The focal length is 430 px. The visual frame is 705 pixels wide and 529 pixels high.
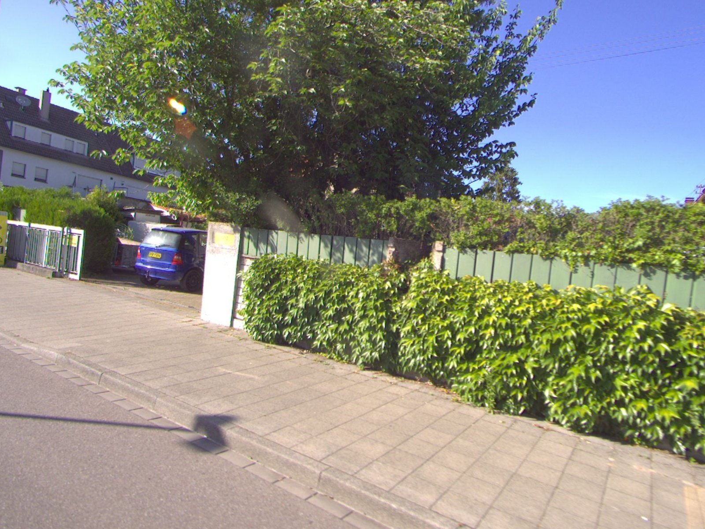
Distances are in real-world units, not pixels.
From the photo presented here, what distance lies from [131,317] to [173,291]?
3.74 meters

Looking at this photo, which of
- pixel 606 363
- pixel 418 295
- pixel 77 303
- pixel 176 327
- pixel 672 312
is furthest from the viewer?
pixel 77 303

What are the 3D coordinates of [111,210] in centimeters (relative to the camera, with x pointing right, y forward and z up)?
(-1045, 1982, 227)

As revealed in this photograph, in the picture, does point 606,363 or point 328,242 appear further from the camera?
point 328,242

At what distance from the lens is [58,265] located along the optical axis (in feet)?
38.1

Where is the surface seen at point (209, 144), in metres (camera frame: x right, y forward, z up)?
(-2.35, 7.41, 1.90)

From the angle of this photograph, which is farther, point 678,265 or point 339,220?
point 339,220

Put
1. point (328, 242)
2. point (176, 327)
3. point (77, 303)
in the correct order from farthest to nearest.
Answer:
1. point (77, 303)
2. point (176, 327)
3. point (328, 242)

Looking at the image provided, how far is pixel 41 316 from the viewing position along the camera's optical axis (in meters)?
7.56

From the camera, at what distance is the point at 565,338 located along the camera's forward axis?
13.8ft

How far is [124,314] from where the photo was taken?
806 centimetres

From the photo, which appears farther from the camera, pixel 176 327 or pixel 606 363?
pixel 176 327

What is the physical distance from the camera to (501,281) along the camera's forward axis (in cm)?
483

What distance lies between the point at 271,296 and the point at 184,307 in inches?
139

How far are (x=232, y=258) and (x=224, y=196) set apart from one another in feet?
3.27

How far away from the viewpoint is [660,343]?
3.82m

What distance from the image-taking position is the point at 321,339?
605 cm

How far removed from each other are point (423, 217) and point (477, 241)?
77 centimetres

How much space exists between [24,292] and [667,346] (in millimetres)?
11245

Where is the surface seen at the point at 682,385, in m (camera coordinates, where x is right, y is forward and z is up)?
(2.98, 3.70, -1.04)

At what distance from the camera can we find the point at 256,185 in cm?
713

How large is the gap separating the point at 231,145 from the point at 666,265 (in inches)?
242

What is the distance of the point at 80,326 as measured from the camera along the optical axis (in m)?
6.99
